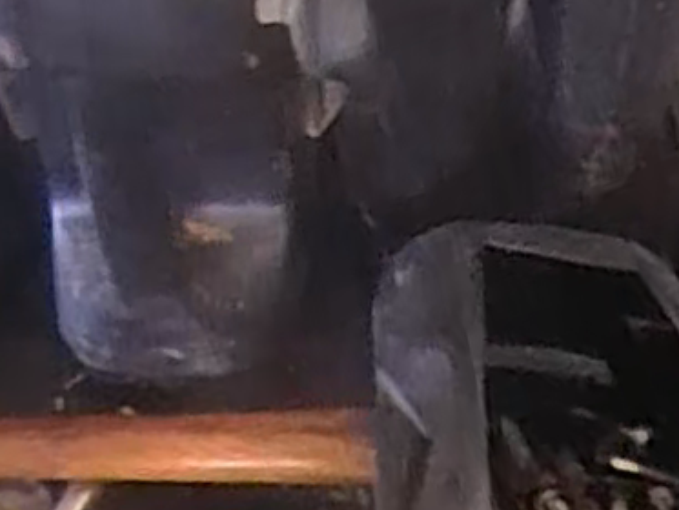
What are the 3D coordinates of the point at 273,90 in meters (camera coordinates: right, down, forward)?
(-0.027, -0.068, 0.475)

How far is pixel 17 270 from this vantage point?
60.5 centimetres

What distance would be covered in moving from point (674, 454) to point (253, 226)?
0.21 metres

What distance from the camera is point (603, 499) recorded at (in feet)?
1.75

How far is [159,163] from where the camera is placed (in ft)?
1.60

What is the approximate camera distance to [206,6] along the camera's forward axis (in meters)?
0.41

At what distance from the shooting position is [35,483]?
55.3 cm

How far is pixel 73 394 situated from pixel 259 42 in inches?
9.50

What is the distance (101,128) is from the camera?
464mm

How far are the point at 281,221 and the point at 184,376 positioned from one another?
0.09m

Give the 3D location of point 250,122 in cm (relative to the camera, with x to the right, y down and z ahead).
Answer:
(-3.8, -5.5, 48.2)

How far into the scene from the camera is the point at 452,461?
1.519 ft

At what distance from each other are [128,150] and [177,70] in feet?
0.25

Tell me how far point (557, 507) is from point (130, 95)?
26.2 cm

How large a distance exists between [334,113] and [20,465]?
0.776ft

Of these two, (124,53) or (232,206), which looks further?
(232,206)

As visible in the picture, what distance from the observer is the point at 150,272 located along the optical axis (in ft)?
1.69

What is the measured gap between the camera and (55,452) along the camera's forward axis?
1.750ft

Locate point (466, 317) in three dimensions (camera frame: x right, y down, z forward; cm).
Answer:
(5.0, 2.4, 48.3)
